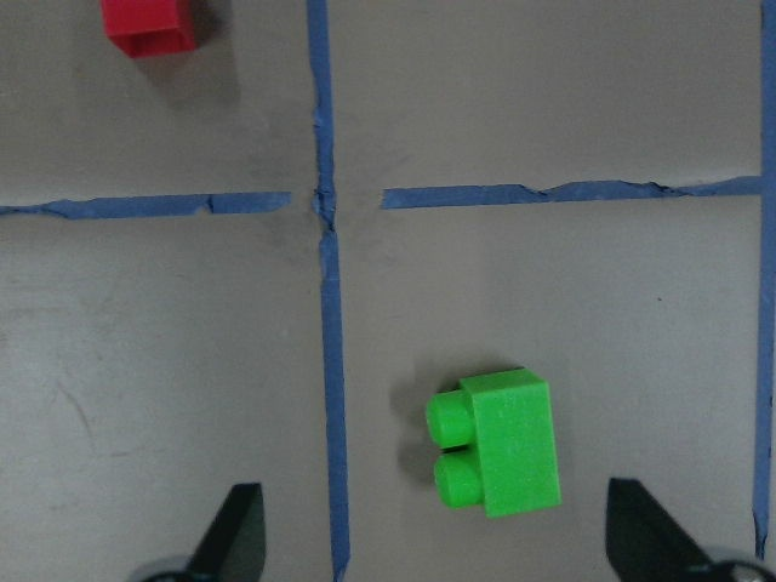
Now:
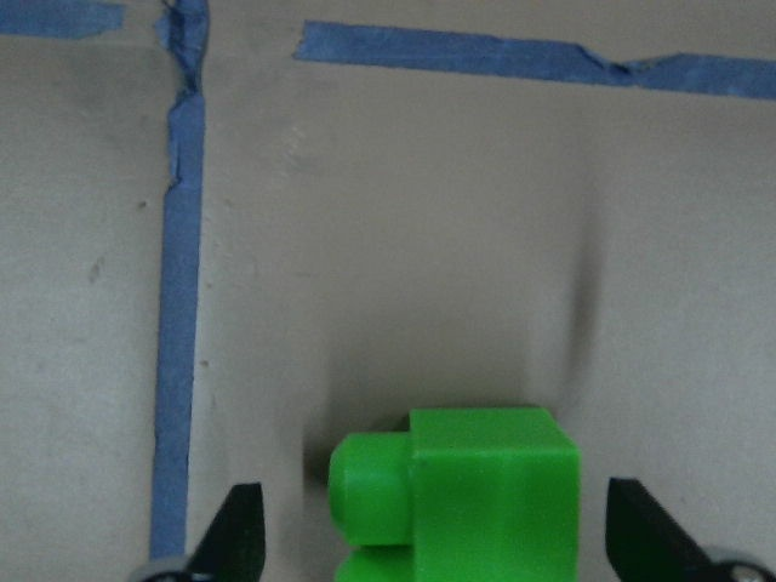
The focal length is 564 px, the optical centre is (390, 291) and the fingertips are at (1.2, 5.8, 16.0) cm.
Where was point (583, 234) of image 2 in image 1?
[534, 277]
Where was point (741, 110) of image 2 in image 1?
[604, 206]
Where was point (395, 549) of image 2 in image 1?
[464, 450]
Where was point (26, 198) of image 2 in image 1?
[244, 295]
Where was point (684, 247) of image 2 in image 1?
[585, 277]
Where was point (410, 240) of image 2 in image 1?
[448, 292]
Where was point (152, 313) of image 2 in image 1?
[319, 347]
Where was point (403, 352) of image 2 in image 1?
[451, 349]
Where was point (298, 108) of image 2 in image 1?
[386, 233]
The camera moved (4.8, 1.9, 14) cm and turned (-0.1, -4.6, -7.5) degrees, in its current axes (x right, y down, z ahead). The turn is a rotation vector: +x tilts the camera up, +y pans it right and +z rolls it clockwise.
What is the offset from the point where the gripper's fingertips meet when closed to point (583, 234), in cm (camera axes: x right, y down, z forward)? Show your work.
Match in image 1: (534, 277)
Lens distortion: small
With the camera's turn undone = (534, 277) rotated by (0.1, 4.6, 7.5) degrees = (584, 298)
Disparity in y = 298 − 234 = 64 px
Pixels from centre = 298 − 291 = 7 px
Depth = (focal length × move down − pixels from centre × move ahead) / disparity = (564 × 1.9 − 7 × 14) / 64 = (1071.6 − 98) / 64 = 973.6 / 64 = 15.2 cm
Right of the camera = (x − centre x) × depth / focal length = (583 − 390) × 15.2 / 564 = 5.2 cm
Down from the camera = (y − centre y) × depth / focal length = (234 − 291) × 15.2 / 564 = -1.5 cm
Offset = (right, down, depth) − fingertips = (5.2, -1.5, 15.2) − (1.2, 5.8, 16.0) = (4.0, -7.3, -0.8) cm
Would closing now pinch that exact spot? no
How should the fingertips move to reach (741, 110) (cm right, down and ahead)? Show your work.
Match in image 1: (604, 206)
Lens distortion: small
With the camera's turn undone = (604, 206) rotated by (0.1, 4.6, 7.5) degrees = (667, 235)
Disparity in y = 235 − 110 = 125 px
Pixels from centre = 235 − 291 = -56 px
Depth = (focal length × move down − pixels from centre × move ahead) / disparity = (564 × 1.9 − (-56) × 14) / 125 = (1071.6 − (-784)) / 125 = 1855.6 / 125 = 14.8 cm
Right of the camera = (x − centre x) × depth / focal length = (741 − 390) × 14.8 / 564 = 9.2 cm
Down from the camera = (y − centre y) × depth / focal length = (110 − 291) × 14.8 / 564 = -4.7 cm
Offset = (right, down, depth) − fingertips = (9.2, -4.7, 14.8) − (1.2, 5.8, 16.0) = (8.0, -10.5, -1.2) cm
Would closing now pinch that exact spot? no
